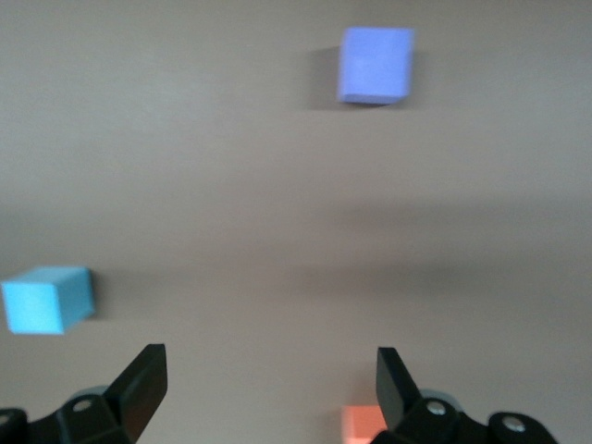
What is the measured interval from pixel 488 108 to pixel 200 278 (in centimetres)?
39.7

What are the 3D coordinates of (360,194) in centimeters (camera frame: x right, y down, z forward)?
(7.3, -3.4, 42.5)

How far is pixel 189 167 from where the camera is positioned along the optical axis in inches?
16.70

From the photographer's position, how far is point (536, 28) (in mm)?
383

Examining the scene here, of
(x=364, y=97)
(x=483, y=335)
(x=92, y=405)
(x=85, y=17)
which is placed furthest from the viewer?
(x=483, y=335)

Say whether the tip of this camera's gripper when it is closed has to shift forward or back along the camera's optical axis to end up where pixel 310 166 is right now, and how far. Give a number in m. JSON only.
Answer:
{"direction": "forward", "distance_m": 0.256}

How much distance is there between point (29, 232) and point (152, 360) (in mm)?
422

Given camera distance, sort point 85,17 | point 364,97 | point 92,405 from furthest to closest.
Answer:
1. point 85,17
2. point 364,97
3. point 92,405

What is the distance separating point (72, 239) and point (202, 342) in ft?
0.69

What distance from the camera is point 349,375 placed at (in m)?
0.47

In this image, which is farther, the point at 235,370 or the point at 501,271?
the point at 235,370

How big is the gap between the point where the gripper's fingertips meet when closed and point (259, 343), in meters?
0.32

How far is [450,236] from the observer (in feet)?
1.42

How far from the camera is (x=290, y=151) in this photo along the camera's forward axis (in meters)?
0.42

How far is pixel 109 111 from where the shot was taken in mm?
413

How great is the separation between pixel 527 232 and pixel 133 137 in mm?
483

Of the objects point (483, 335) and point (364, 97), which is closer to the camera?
point (364, 97)

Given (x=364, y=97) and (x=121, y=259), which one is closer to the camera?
(x=364, y=97)

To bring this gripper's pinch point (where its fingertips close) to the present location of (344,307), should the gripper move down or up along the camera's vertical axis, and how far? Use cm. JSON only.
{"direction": "down", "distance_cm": 4.7}

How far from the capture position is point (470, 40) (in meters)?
0.39

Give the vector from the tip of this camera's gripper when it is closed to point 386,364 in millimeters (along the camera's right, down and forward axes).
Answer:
(43, -8, -33)

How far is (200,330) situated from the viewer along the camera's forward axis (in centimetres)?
46.7

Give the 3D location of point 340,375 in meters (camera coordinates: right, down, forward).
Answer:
(0.056, 0.202, 0.474)

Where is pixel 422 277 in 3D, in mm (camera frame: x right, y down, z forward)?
(154, 66, 443)

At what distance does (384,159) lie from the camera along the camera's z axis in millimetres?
416

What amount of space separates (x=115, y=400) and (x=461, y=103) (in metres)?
0.42

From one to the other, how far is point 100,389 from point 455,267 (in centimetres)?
50.1
